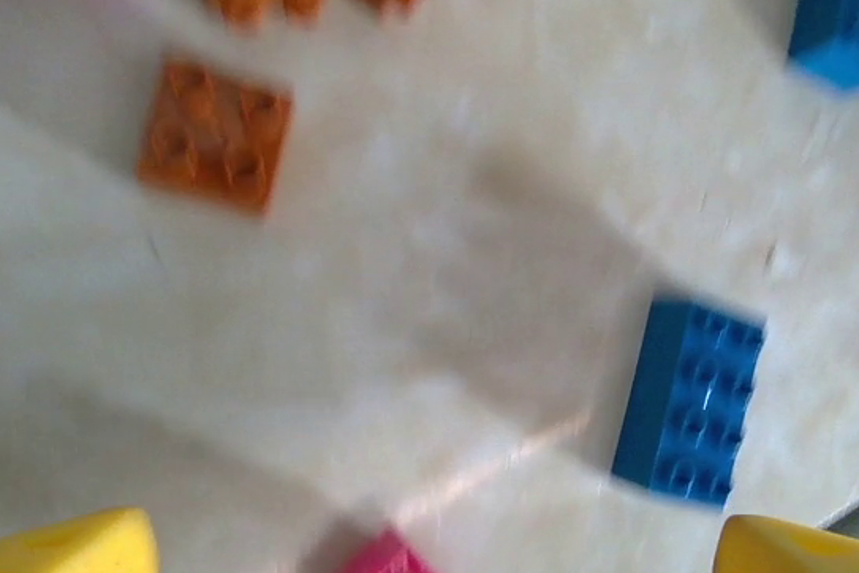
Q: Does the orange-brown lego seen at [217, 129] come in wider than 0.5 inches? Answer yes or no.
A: yes
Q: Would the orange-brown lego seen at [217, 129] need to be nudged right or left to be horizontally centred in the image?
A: right
